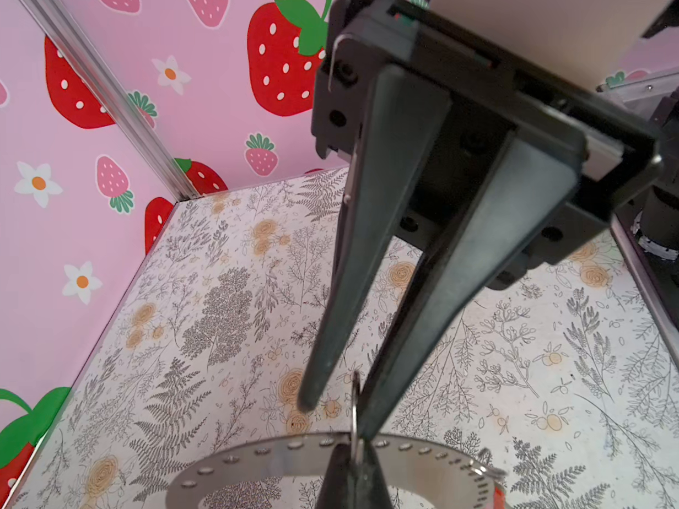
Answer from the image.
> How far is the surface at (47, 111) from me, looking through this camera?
~23.2 inches
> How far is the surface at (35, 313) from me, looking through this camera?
~21.2 inches
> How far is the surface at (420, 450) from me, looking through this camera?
~4.5 inches
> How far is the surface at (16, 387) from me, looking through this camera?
~19.9 inches
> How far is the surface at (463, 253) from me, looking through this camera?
~3.5 inches
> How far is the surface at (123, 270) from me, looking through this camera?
~26.7 inches
